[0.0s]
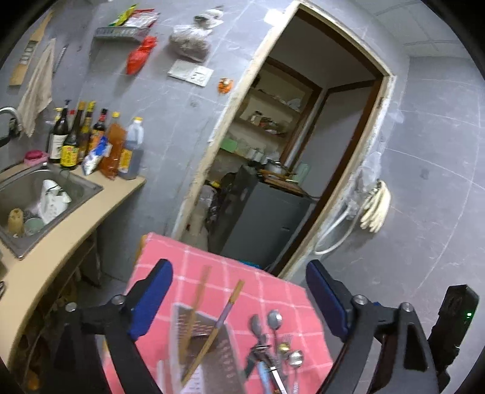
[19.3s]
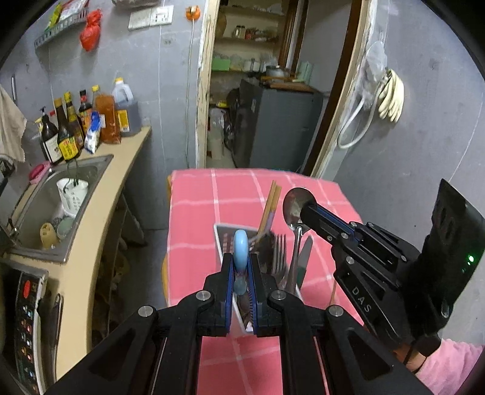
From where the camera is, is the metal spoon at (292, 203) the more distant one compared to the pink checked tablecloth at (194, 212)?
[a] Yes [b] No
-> [b] No
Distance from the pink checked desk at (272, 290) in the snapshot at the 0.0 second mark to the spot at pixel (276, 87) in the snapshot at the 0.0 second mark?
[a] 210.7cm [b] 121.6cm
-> [a] 210.7cm
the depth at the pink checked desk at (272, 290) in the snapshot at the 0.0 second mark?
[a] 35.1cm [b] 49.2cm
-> [b] 49.2cm
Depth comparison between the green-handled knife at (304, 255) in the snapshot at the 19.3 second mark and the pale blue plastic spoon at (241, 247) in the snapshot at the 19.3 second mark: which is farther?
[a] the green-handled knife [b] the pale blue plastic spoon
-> [a] the green-handled knife
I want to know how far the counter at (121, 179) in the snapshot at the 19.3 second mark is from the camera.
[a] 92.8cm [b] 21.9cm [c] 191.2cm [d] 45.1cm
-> [d] 45.1cm
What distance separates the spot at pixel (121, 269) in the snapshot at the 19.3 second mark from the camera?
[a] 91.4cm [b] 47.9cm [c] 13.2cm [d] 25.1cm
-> [a] 91.4cm
